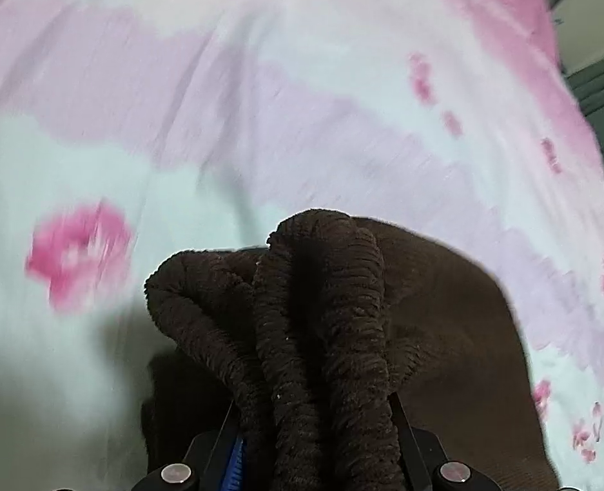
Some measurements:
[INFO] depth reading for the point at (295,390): 9 cm.
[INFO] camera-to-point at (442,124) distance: 40 cm.
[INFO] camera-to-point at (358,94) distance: 35 cm.
